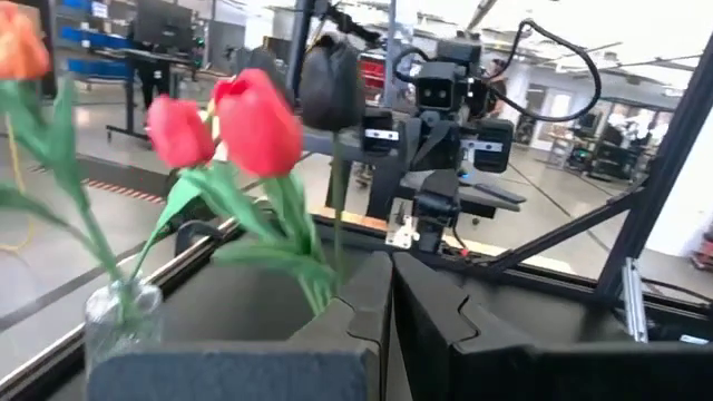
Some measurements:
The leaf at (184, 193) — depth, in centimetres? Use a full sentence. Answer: Looking through the camera, the leaf at (184, 193) is about 26.8 centimetres away.
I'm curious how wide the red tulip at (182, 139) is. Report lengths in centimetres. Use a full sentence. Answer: Measured across, the red tulip at (182, 139) comes to 3.1 centimetres.
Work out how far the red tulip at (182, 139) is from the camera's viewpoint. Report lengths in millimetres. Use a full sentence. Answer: The red tulip at (182, 139) lies at roughly 215 millimetres from the camera.
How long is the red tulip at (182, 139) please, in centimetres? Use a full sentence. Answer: The longest visible dimension of the red tulip at (182, 139) is 4.3 centimetres.
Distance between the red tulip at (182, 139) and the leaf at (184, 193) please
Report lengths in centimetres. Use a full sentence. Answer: As the crow flies, the red tulip at (182, 139) to the leaf at (184, 193) is 6.5 centimetres.
